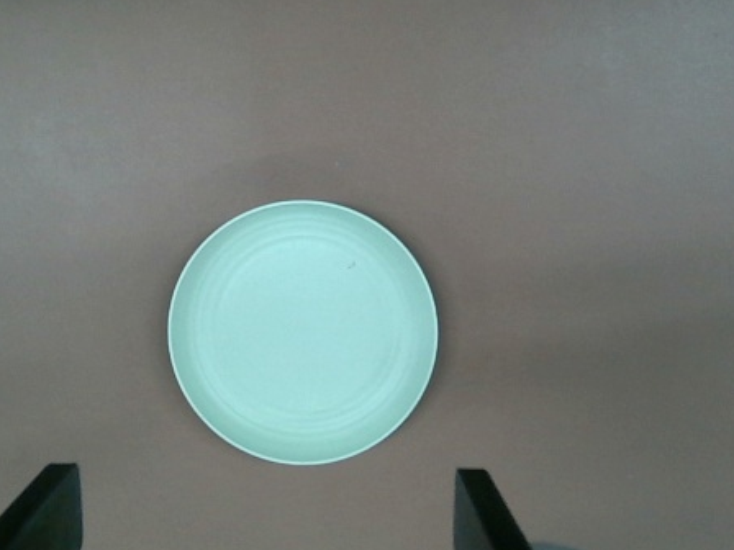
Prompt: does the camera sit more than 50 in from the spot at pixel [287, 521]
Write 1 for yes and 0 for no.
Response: 0

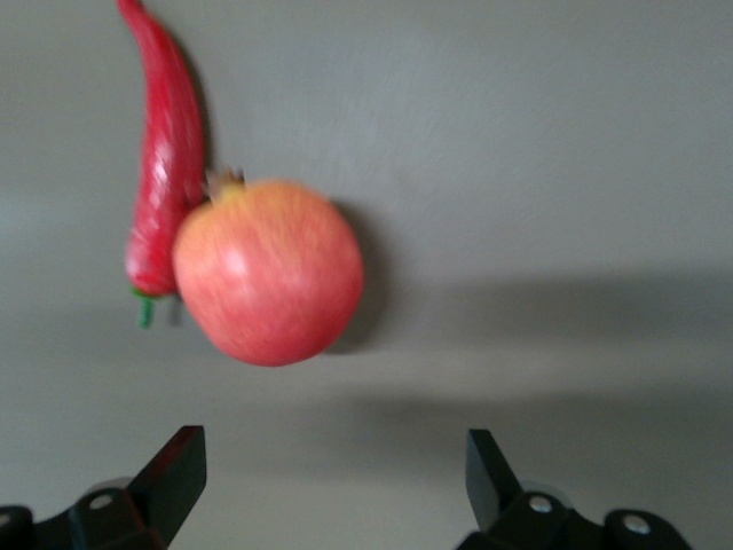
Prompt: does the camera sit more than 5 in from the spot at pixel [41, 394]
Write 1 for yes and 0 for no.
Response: 1

